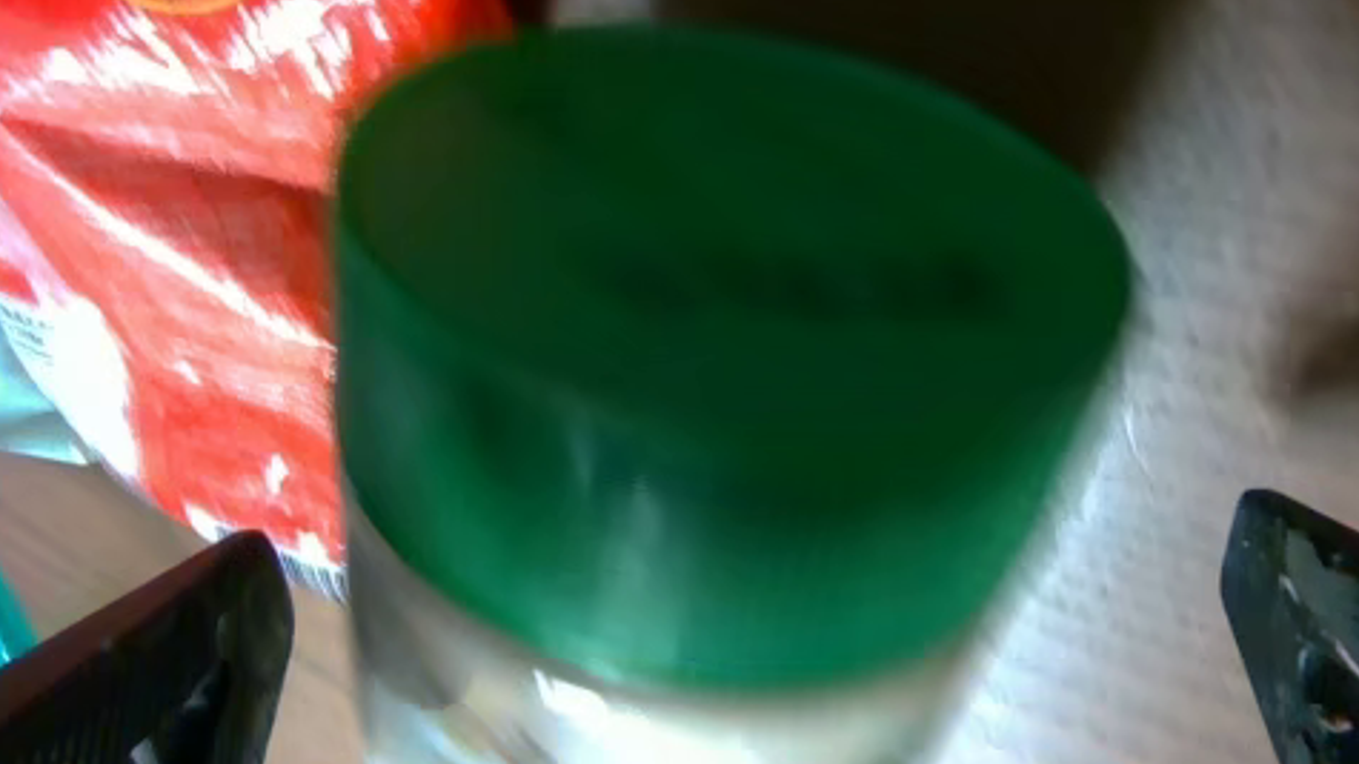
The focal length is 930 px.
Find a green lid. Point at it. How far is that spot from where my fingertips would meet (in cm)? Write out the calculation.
Where the fingertips would meet: at (730, 594), depth ≈ 9.5 cm
Green lid: at (736, 287), depth ≈ 7.2 cm
Forward = object depth − fingertip depth = 7.2 − 9.5 = -2.3 cm
Right of the fingertips ≈ 0.1 cm
Down from the fingertips ≈ -3.2 cm
Distance = √(forward² + right² + down²) = √((-2.3)² + 0.1² + (-3.2)²) = 3.9 cm
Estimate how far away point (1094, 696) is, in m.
0.13
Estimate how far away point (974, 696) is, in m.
0.14
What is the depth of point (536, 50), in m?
0.09
